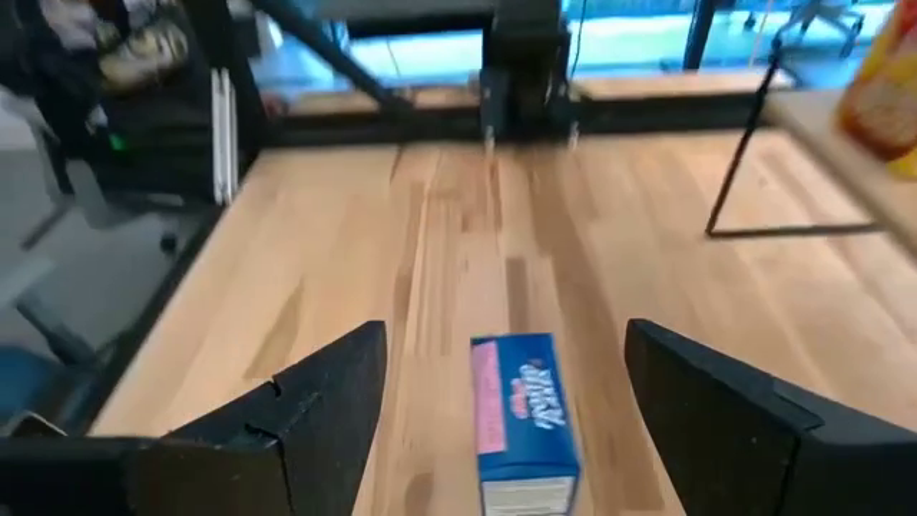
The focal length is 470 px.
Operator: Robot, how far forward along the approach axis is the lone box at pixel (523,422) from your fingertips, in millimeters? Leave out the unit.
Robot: 67
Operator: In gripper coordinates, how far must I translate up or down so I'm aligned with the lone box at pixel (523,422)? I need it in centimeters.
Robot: down 8.1
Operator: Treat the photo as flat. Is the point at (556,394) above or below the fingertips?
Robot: below
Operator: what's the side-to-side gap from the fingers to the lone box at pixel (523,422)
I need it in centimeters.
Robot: right 1.3
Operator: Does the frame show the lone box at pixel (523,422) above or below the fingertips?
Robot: below
